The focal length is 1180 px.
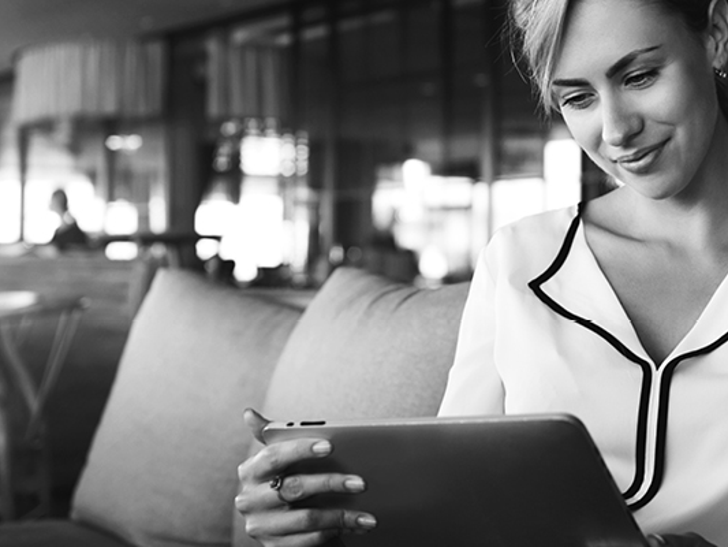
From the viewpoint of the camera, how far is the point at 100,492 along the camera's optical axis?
6.05 feet

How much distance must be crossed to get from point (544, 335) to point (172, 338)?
893 mm

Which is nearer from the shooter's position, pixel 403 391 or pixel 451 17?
pixel 403 391

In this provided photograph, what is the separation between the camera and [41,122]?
11021mm

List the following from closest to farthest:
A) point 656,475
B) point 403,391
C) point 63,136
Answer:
point 656,475 < point 403,391 < point 63,136

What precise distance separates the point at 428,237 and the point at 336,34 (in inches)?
74.1

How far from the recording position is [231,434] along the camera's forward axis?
1676mm

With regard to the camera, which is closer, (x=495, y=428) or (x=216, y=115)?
(x=495, y=428)

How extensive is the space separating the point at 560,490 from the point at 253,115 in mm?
9271

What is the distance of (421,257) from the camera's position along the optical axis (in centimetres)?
935

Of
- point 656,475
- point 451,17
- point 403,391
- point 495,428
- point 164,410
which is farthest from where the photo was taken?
point 451,17

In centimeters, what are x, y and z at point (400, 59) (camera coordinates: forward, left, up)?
(954, -30, 173)

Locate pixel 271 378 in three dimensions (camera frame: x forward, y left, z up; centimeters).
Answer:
(169, 13, -15)

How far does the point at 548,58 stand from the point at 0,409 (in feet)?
6.92

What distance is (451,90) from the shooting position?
29.6ft

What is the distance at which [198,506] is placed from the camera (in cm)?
168

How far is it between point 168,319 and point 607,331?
3.19ft

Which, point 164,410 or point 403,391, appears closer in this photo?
point 403,391

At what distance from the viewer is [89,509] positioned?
1.87 metres

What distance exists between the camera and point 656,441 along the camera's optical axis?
1026 millimetres

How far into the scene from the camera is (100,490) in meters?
1.85

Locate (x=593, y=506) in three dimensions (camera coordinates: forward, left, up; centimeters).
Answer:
(86, -17, -17)

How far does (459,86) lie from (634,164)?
317 inches
